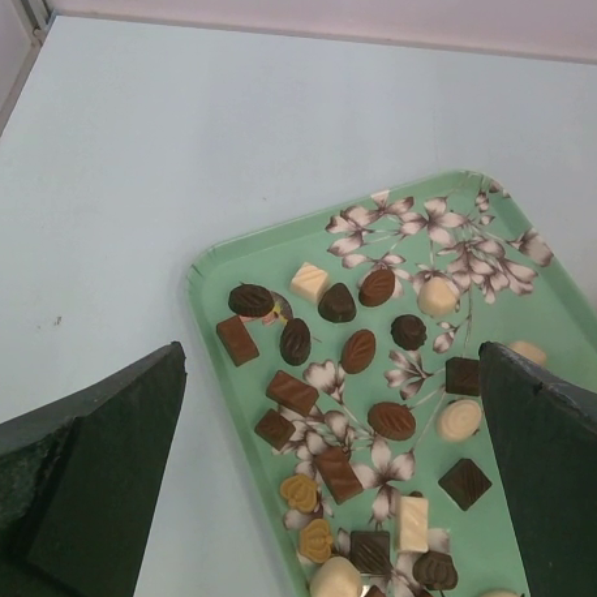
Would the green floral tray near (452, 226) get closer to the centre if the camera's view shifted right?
Yes.
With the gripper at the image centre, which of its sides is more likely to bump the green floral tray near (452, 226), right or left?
Right.
